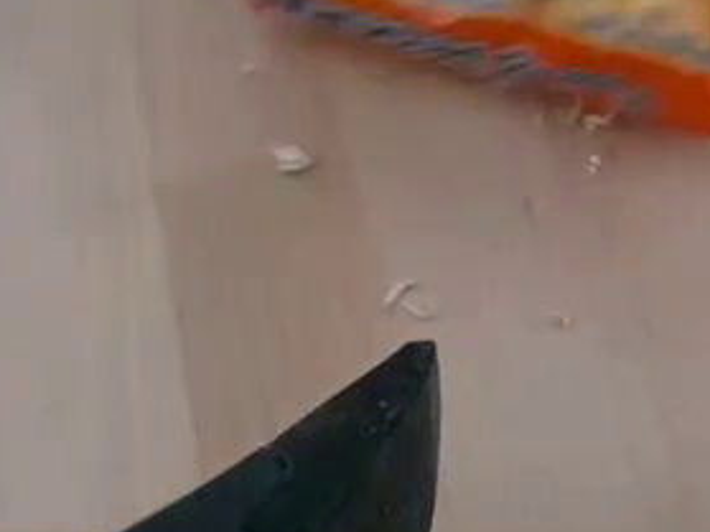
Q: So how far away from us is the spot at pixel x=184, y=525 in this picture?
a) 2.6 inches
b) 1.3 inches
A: a
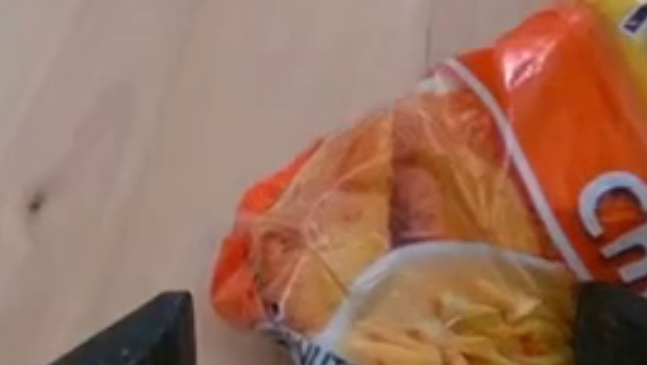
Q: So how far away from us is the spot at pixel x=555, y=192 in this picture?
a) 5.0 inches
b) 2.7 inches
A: a
